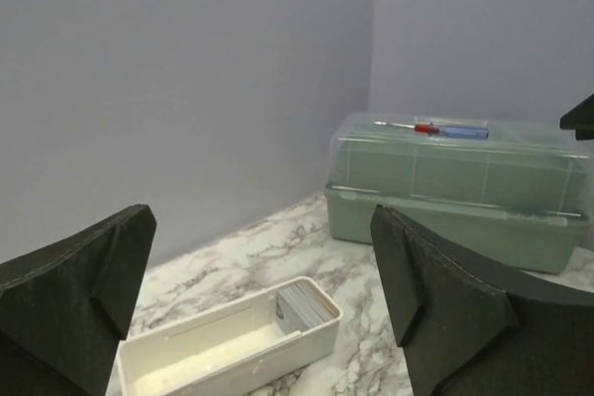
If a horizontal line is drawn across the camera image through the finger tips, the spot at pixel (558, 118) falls above it.
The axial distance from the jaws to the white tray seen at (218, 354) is 0.06 m.
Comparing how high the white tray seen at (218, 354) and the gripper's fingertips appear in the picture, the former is lower.
